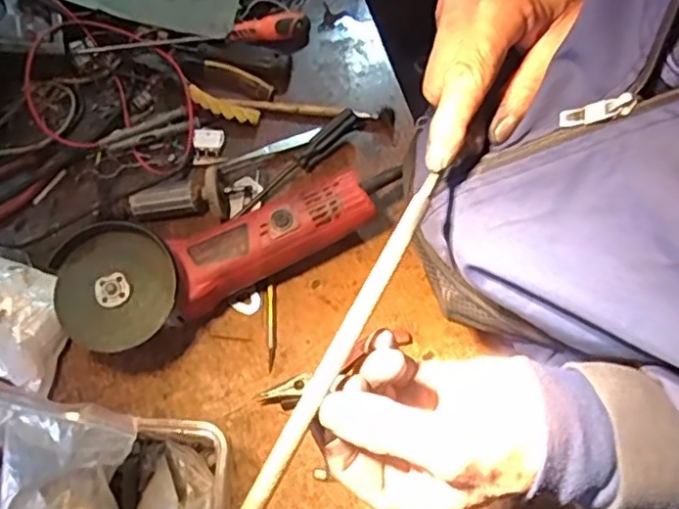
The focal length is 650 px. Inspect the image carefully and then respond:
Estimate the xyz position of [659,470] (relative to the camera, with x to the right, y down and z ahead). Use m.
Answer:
(0.151, 0.102, 0.306)

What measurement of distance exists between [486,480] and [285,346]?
1.063 ft

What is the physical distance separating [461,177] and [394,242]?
0.183 ft

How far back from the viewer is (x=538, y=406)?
1.034 ft

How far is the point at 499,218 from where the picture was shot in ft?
1.08

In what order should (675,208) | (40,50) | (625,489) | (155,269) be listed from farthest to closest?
(40,50), (155,269), (625,489), (675,208)

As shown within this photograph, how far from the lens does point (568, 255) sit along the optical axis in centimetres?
31.2

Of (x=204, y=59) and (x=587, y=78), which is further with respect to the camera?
(x=204, y=59)

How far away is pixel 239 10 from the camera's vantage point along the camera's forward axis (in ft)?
2.23

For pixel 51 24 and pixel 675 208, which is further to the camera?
pixel 51 24

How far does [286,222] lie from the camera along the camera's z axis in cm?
56.5

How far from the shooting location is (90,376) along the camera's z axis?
0.59 m

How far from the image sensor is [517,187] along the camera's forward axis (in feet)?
1.07

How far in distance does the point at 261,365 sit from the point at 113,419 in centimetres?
16.2

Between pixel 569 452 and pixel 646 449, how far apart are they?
39 mm

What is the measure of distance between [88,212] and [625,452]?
0.51 meters

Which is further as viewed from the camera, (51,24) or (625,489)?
(51,24)

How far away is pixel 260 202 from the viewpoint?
2.104 feet

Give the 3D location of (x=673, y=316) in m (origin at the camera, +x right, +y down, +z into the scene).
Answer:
(0.144, 0.027, 0.278)

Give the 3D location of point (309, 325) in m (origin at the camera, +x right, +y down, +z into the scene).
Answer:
(-0.028, 0.067, 0.608)

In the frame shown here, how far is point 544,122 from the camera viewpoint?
32.2 cm

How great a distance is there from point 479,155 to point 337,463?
17.2 centimetres

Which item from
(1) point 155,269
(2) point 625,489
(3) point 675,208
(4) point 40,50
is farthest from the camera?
(4) point 40,50
